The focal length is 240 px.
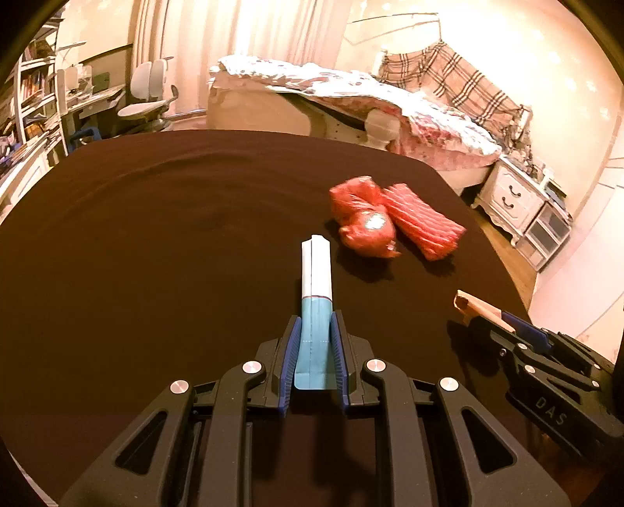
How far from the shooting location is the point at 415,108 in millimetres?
730

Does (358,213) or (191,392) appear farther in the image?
(358,213)

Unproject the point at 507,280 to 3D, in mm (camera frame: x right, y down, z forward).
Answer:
(230, 21, 213)

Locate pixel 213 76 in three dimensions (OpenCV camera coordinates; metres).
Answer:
(-0.785, -1.467, 1.339)

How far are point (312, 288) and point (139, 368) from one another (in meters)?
0.117

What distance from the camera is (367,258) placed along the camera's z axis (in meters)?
0.195

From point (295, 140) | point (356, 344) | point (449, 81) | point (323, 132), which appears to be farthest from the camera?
point (449, 81)

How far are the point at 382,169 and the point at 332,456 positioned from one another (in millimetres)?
346

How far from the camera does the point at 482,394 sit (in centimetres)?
12.4

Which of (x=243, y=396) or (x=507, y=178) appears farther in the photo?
(x=507, y=178)

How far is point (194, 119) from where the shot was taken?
2.038 metres

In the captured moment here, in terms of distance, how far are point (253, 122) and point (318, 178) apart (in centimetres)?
110.1

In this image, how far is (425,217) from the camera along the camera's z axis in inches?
8.29

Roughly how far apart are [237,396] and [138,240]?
0.171 m

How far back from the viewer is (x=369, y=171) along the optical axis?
31.1 centimetres

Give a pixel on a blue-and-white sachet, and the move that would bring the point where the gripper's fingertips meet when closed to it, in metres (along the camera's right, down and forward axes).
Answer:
(317,272), offset (0.003, -0.029, 0.010)

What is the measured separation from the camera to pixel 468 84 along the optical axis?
141.3 centimetres

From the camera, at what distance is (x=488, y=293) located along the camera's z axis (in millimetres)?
193
